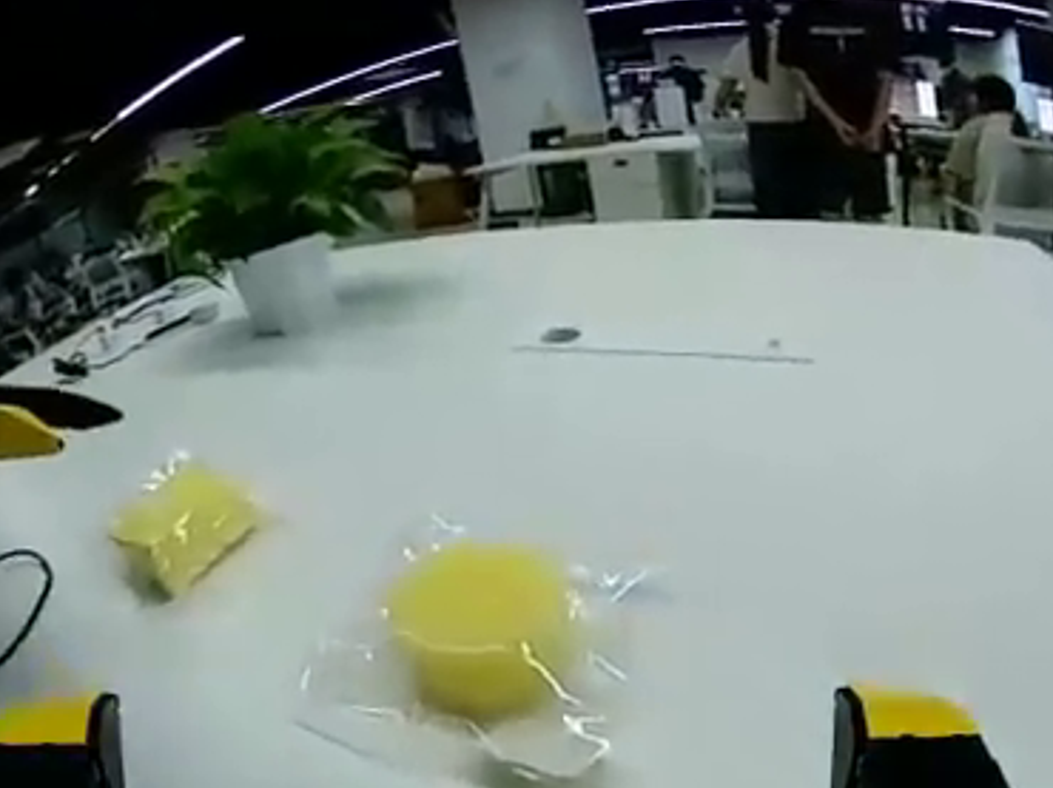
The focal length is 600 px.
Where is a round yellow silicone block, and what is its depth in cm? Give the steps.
Pixel: (482, 624)
Opposite edges: (403, 648), (567, 612)
Size in pixels = √((567 − 403)² + (648 − 612)²) = 168 px
Real size ≈ 6.8 cm
Depth = focal length × real size ÷ size in pixels = 600 × 6.8 ÷ 168 = 24.3 cm
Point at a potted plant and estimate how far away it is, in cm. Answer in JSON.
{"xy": [254, 211], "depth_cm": 72.5}
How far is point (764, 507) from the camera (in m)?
0.311
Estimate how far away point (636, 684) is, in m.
0.233
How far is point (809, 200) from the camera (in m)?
2.172
